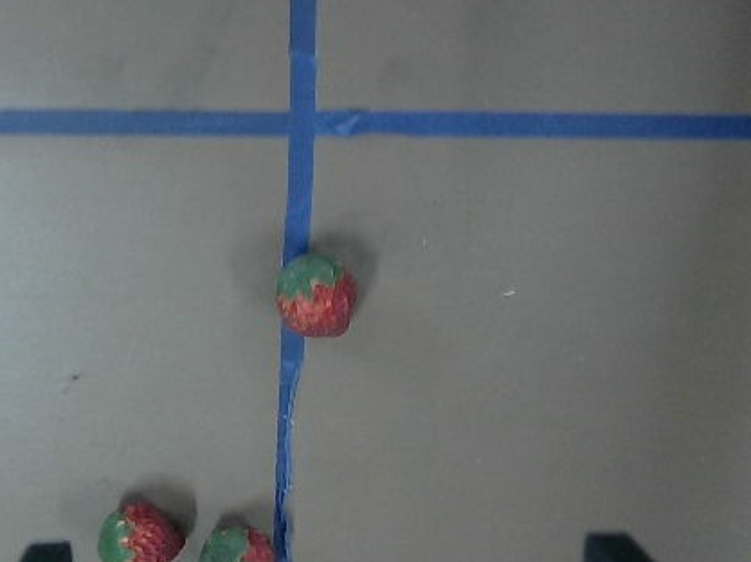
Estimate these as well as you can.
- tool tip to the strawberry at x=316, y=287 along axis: 16.1 centimetres
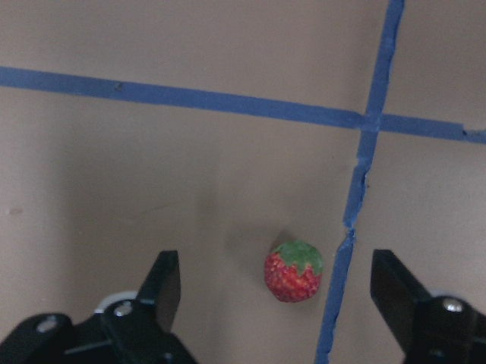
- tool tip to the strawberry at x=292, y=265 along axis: 2.6 centimetres
